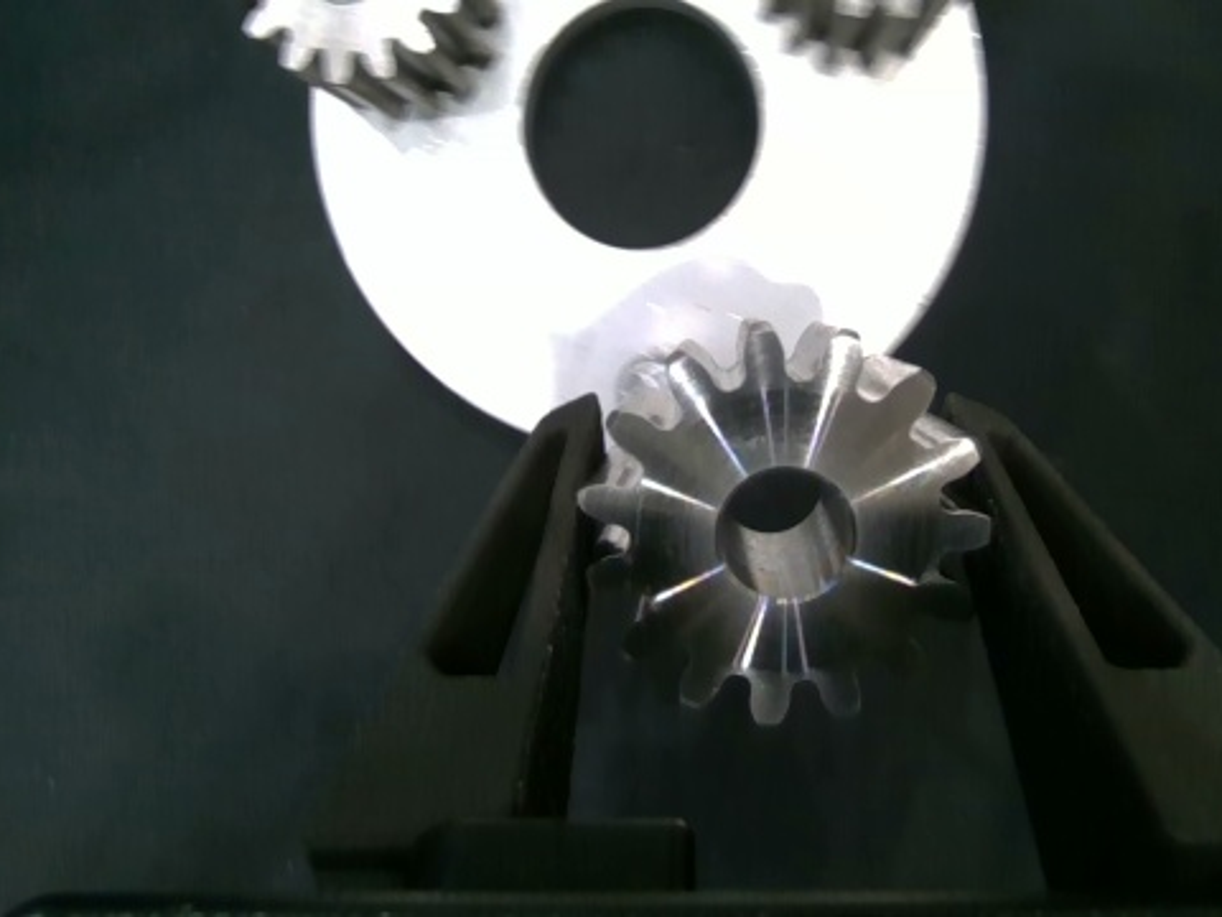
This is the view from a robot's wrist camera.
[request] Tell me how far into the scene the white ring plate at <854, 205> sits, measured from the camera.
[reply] 16.8 cm
